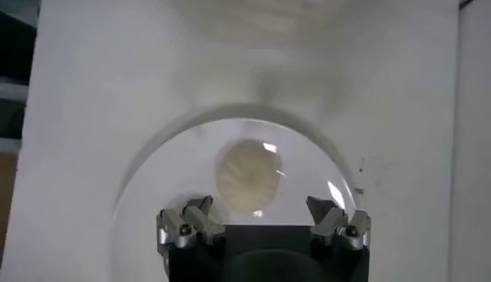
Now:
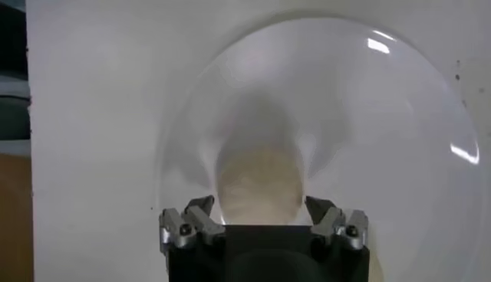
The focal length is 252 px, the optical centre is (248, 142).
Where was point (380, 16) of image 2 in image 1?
[308, 112]
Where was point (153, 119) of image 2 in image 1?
[114, 175]
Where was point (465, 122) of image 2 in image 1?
[364, 203]
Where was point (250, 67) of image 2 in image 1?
[198, 144]
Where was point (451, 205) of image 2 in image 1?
hidden
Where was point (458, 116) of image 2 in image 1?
[359, 198]
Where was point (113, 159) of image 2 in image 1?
[77, 204]
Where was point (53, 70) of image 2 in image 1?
[37, 126]
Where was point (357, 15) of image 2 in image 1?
[290, 109]
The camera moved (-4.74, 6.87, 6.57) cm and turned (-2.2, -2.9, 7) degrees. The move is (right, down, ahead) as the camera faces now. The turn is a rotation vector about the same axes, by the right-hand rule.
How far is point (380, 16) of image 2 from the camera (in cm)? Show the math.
In image 1: (308, 112)
Lens distortion: small
Without the rotation = (308, 112) rotated by (2.2, 2.9, -7) degrees = (317, 94)
Disparity in y = 94 - 16 = 78 px
Pixels from centre = 94 - 142 = -48 px
Depth = (focal length * move down - pixels from centre * move ahead) / disparity = (252 * 6.87 - (-48) * 6.57) / 78 = (1731.24 - (-315.36)) / 78 = 2046.6 / 78 = 26.2 cm
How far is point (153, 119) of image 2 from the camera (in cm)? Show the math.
In image 1: (114, 175)
Lens distortion: small
Without the rotation = (114, 175) rotated by (2.2, 2.9, -7) degrees = (135, 179)
Disparity in y = 179 - 119 = 60 px
Pixels from centre = 179 - 142 = 37 px
Depth = (focal length * move down - pixels from centre * move ahead) / disparity = (252 * 6.87 - 37 * 6.57) / 60 = (1731.24 - 243.09) / 60 = 1488.15 / 60 = 24.8 cm
